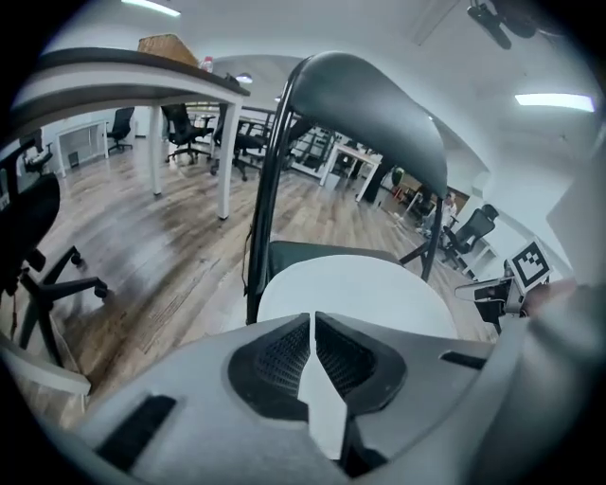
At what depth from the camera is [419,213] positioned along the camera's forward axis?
325.9cm

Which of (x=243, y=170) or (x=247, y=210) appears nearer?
(x=247, y=210)

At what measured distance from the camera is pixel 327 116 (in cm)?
15.3

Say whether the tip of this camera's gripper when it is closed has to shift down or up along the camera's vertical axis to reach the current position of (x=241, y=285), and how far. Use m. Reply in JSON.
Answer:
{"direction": "down", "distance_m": 0.132}

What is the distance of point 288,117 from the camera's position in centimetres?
13.8

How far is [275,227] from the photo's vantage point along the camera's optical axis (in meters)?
0.972

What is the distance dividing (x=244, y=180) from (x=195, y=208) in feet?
2.465

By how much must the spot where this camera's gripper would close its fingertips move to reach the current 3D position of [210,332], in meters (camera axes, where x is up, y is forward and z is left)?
(-0.256, 0.284, 0.341)

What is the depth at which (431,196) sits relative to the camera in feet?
9.691

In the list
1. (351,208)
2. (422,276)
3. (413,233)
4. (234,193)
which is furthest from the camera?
(413,233)

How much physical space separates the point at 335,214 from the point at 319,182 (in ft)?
3.838

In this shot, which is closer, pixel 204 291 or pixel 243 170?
pixel 204 291

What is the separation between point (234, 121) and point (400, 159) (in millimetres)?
734

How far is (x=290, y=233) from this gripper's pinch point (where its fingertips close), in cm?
88.5

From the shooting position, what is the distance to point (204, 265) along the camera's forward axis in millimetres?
571

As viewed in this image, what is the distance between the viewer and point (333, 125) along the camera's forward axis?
0.167 metres

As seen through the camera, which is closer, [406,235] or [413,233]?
[406,235]

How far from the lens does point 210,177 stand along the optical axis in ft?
4.092

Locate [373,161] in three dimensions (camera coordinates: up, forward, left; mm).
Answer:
(1247, 1906, -1019)

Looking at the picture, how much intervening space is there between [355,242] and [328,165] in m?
1.541

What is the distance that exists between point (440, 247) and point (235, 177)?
11.415 ft

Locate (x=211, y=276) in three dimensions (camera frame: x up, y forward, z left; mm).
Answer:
(-145, 549, 415)

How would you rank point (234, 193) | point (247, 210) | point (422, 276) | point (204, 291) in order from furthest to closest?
point (234, 193) → point (247, 210) → point (204, 291) → point (422, 276)

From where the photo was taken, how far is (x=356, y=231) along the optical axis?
1.370 meters

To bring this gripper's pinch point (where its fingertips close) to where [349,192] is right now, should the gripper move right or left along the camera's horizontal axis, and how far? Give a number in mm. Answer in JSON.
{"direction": "right", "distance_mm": 804}

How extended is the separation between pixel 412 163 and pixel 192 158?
2.321 meters

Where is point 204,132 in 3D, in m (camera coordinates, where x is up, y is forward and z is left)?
(1.425, 1.332, 1.309)
